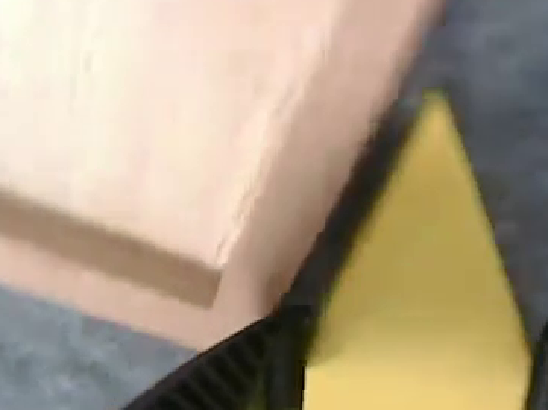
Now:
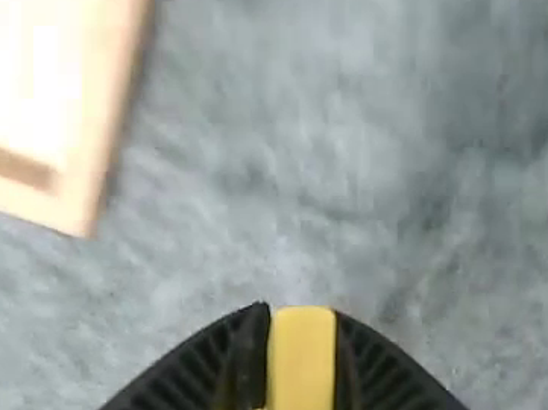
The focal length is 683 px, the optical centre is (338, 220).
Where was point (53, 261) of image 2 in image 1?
[88, 350]
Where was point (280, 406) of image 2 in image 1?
moved
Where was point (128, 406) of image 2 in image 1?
on the gripper
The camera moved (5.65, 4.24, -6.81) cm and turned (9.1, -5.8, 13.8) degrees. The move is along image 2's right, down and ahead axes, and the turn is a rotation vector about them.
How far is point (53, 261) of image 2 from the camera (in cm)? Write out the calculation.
In image 1: (88, 350)
Lens distortion: small
Corrected for the turn = (88, 350) rotated by (-9.1, 5.8, -13.8) degrees = (205, 510)
Shift in y = 510 - 261 = 249 px
Pixels from centre = 510 - 220 = 290 px
Depth = (focal length * move down - pixels from centre * move ahead) / shift = (683 * 4.24 - 290 * (-6.81)) / 249 = (2895.92 - (-1974.9)) / 249 = 4870.82 / 249 = 19.6 cm
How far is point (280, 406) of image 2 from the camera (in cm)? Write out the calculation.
In image 1: it moved, so can't triangulate
Depth: about 11.8 cm
